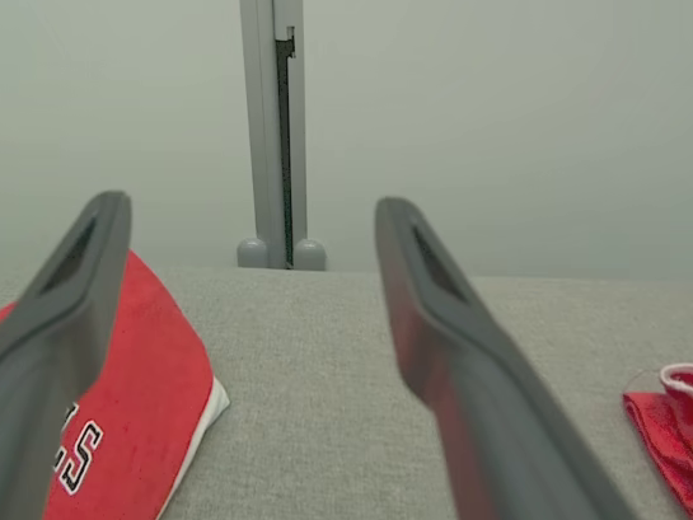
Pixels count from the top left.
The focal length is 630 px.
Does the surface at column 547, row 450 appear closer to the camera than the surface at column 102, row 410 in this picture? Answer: yes
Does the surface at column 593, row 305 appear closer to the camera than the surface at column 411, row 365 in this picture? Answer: no
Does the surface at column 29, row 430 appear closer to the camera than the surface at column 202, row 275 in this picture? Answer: yes
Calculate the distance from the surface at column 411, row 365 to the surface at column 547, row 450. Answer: The surface at column 547, row 450 lies at a distance from the surface at column 411, row 365 of about 24 mm.
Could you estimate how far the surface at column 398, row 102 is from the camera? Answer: The surface at column 398, row 102 is at a depth of 672 mm.
